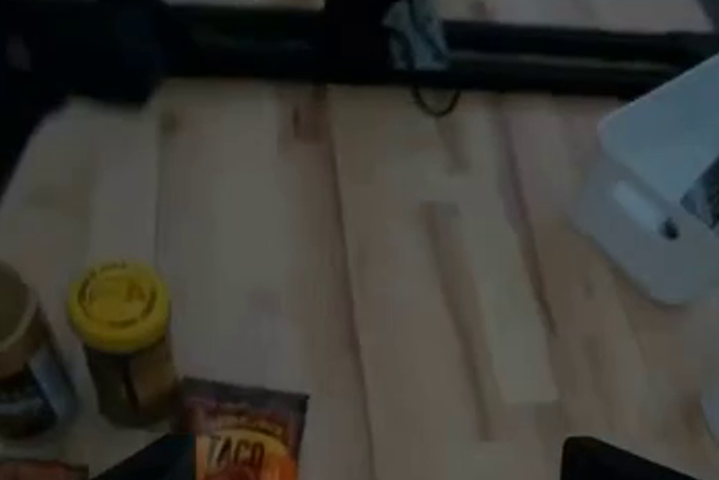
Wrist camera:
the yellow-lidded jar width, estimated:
4.0 centimeters
